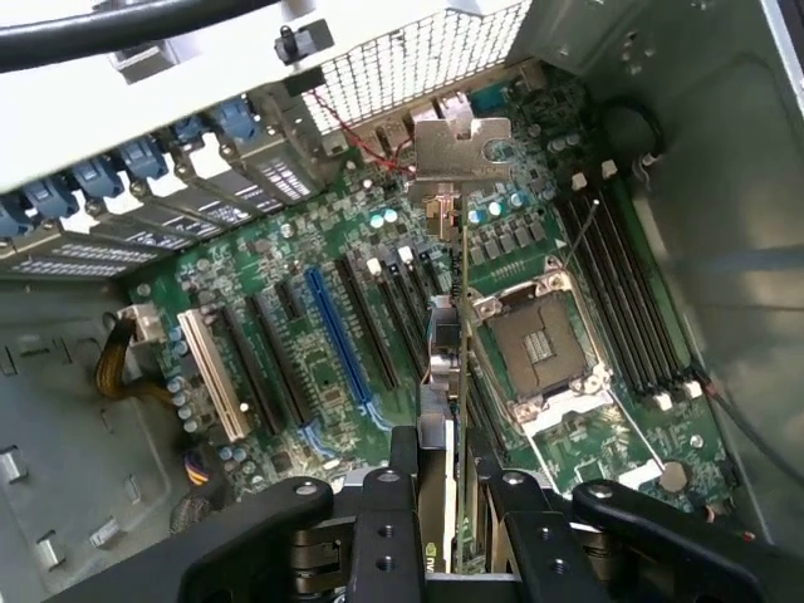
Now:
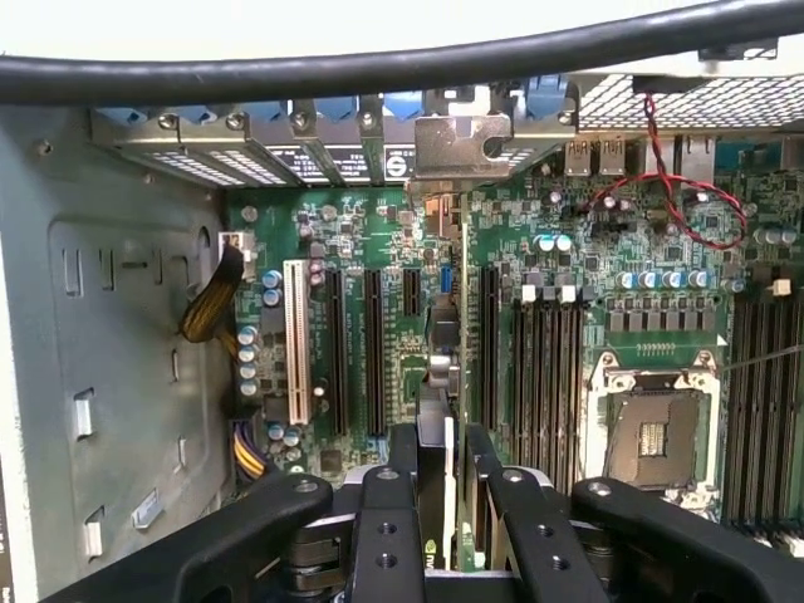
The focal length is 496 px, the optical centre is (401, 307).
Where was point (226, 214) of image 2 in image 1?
[128, 297]
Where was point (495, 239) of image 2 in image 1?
[340, 234]
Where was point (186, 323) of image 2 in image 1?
[98, 384]
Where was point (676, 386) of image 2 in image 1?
[537, 294]
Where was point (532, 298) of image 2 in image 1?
[378, 268]
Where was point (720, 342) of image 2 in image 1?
[559, 244]
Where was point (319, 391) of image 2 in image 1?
[244, 406]
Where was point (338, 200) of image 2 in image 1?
[207, 252]
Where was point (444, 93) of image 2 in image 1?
[181, 149]
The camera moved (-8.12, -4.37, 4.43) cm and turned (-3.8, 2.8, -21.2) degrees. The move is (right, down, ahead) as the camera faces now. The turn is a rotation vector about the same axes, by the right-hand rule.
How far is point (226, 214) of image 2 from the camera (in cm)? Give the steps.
In image 1: (128, 297)
Lens distortion: small
Without the rotation = (128, 297) rotated by (3.8, -2.8, 21.2) degrees = (122, 157)
Shift in x = 122 - 226 = -104 px
Pixels from centre = 122 - 401 = -279 px
Depth = (focal length × move right - pixels from centre × move ahead) / shift = (496 × (-8.12) - (-279) × 4.43) / (-104) = (-4027.52 - (-1235.97)) / (-104) = -2791.55 / (-104) = 26.8 cm
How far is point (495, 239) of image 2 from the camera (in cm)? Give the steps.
In image 1: (340, 234)
Lens distortion: small
Without the rotation = (340, 234) rotated by (3.8, -2.8, 21.2) degrees = (352, 178)
Shift in x = 352 - 495 = -143 px
Pixels from centre = 352 - 401 = -49 px
Depth = (focal length × move right - pixels from centre × move ahead) / shift = (496 × (-8.12) - (-49) × 4.43) / (-143) = (-4027.52 - (-217.07)) / (-143) = -3810.45 / (-143) = 26.6 cm
